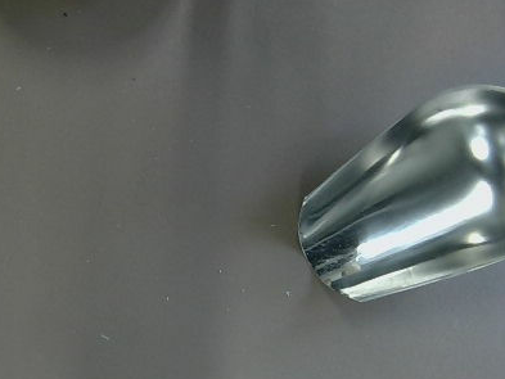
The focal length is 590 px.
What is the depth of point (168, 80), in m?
0.385
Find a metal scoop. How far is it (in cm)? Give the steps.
Pixel: (434, 192)
Opposite edges: (428, 102), (483, 266)
Apparent size = √((483 - 428)² + (266 - 102)²) = 173 px
Physical size ≈ 9.7 cm
Depth = focal length · physical size / apparent size = 590 · 9.7 / 173 = 33.1 cm
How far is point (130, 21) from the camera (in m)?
0.391
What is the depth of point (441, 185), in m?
0.336
